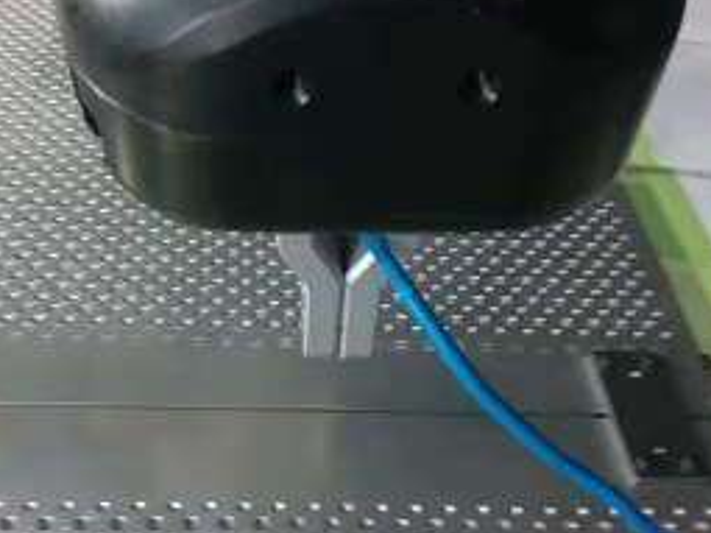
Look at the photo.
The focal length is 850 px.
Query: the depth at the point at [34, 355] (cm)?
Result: 53.1 centimeters
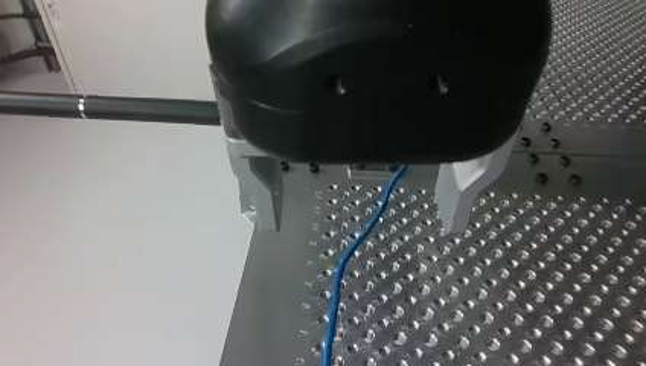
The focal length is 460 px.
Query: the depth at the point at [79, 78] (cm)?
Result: 177.3 centimeters
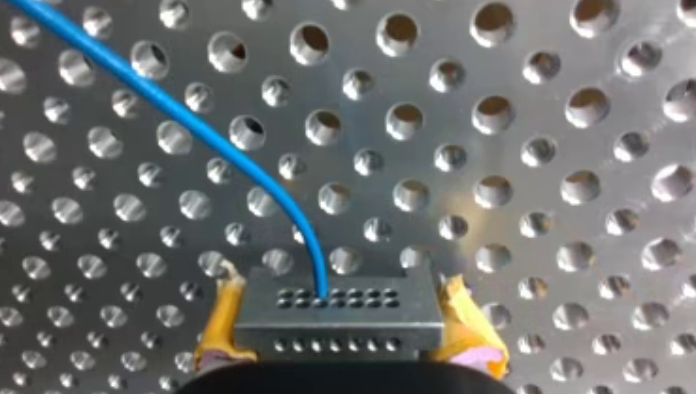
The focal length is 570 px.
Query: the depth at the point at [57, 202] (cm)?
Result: 16.5 centimeters
